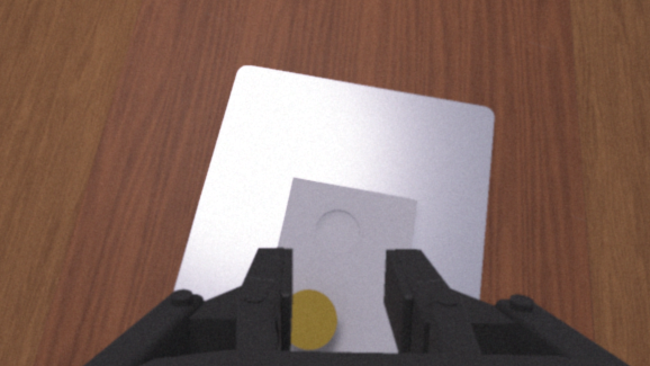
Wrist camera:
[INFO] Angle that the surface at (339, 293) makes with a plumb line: 90°
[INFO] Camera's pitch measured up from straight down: 16°
